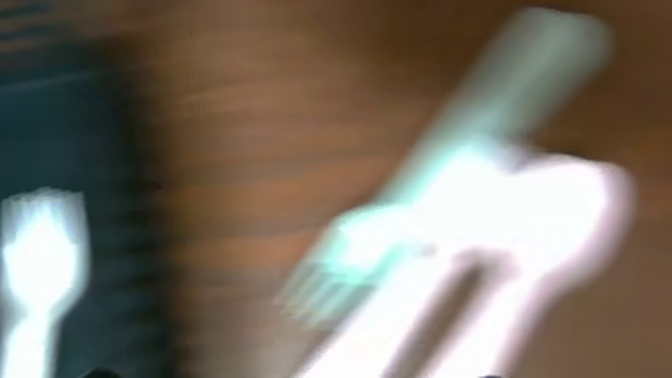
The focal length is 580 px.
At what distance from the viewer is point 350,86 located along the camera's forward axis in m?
0.248

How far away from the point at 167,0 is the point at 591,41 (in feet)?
0.593

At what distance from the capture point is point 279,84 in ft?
0.820

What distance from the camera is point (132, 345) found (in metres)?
0.248

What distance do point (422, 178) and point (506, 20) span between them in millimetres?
73

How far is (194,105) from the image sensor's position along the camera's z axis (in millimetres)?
252

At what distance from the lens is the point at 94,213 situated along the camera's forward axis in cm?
25.0

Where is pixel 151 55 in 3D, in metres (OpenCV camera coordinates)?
(-0.083, -0.060, 0.255)

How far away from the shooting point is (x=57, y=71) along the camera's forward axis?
0.254 meters

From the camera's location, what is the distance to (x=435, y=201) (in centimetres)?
24.2

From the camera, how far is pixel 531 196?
239 millimetres

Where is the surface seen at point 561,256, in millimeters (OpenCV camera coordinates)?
(90, 27, 238)

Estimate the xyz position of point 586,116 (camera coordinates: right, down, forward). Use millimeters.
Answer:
(100, -29, 240)

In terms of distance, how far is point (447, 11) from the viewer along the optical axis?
24.6 centimetres

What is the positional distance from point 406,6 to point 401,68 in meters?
0.026

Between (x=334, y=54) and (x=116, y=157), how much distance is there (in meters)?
0.107

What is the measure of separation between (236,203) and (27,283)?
0.104 meters

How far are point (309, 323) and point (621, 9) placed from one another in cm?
18.0
